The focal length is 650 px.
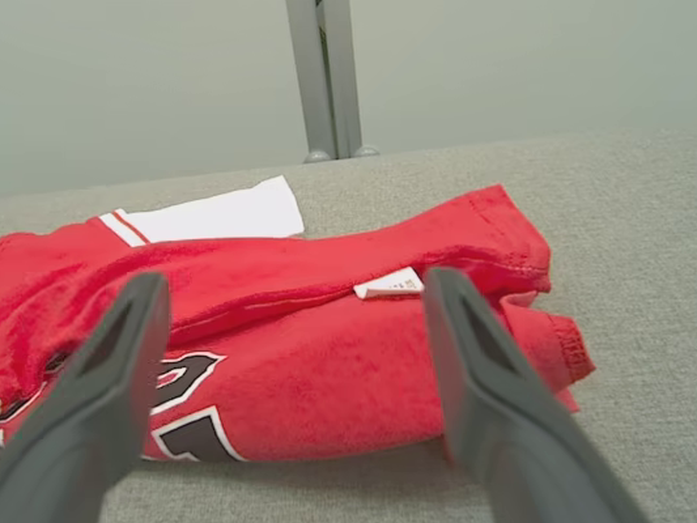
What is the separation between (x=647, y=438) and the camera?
256 mm

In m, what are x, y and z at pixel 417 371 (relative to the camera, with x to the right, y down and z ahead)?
(0.023, 0.037, 0.223)

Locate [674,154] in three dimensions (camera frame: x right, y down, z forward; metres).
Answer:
(0.221, -0.073, 0.464)

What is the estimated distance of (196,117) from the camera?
847 millimetres

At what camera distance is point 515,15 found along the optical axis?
0.773 m

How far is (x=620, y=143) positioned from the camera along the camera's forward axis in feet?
1.622

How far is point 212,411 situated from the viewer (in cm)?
23.7

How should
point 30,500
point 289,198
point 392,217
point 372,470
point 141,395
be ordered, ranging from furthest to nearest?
1. point 289,198
2. point 392,217
3. point 372,470
4. point 141,395
5. point 30,500

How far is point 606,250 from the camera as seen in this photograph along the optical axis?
1.180 feet

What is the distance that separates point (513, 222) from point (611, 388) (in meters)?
0.080

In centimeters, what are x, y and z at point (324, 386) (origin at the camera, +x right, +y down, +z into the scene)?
(-0.8, 4.4, 23.1)

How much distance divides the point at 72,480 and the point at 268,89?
0.801m

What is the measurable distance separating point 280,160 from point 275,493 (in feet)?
2.231

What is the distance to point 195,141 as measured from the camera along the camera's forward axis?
2.842ft

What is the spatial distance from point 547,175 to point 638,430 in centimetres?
22.2

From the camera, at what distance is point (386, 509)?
0.238 metres

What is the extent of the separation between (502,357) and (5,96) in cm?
91.6

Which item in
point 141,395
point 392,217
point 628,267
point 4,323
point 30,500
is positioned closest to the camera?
point 30,500

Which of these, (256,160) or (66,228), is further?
(256,160)

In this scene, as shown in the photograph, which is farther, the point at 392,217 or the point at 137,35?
the point at 137,35

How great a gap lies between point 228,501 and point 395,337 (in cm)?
8.9

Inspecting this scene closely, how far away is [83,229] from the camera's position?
41.7 cm
